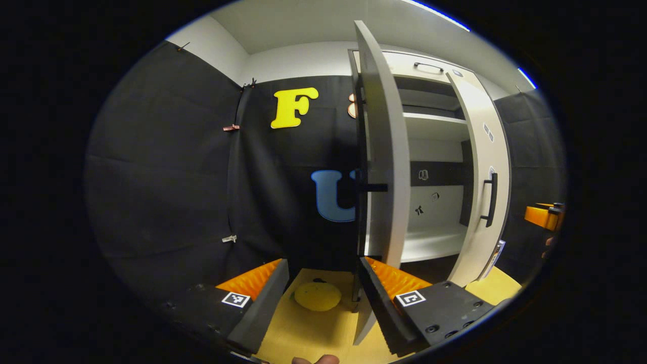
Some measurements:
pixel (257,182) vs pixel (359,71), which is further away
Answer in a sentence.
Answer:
That's pixel (257,182).
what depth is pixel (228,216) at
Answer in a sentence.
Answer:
I'd estimate 77.5cm.
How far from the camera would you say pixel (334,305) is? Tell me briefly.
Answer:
Approximately 47.8cm.
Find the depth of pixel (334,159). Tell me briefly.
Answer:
Estimated at 85.5cm.
